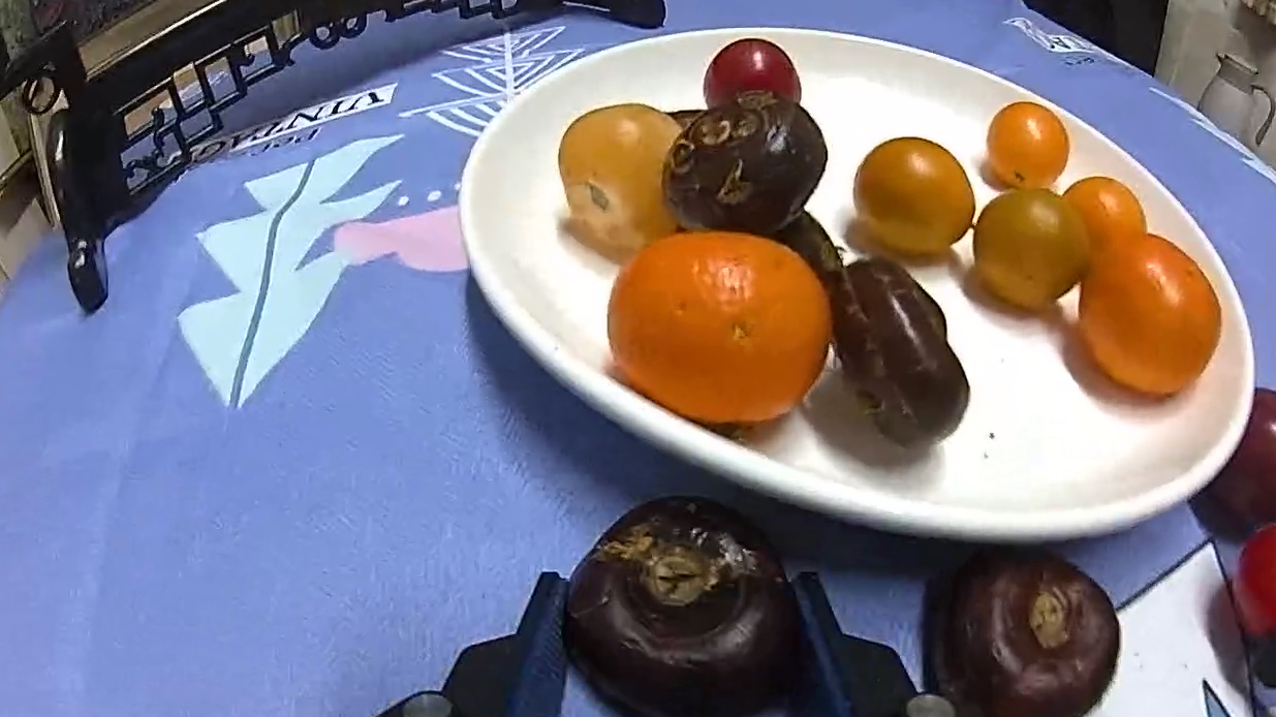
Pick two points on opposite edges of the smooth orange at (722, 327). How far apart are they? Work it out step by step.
Real size ~ 4.2 cm
Endpoints: (608, 327), (830, 327)
Apparent size = 830 - 608 = 222 px
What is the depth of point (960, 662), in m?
0.105
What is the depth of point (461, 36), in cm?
34.8
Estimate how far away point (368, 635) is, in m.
0.120
